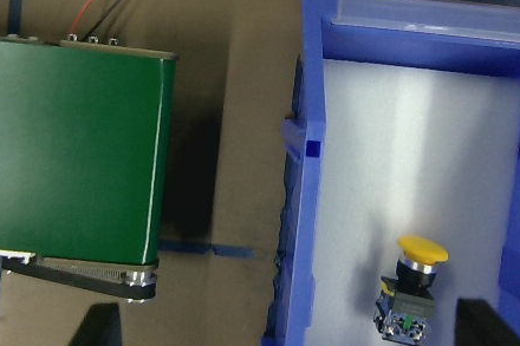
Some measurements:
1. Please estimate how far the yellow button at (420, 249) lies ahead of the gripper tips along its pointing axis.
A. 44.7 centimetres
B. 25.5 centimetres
B
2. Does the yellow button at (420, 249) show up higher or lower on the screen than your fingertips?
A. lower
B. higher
B
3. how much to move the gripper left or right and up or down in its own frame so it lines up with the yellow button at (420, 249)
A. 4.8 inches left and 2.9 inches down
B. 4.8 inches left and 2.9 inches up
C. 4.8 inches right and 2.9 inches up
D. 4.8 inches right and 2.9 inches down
D
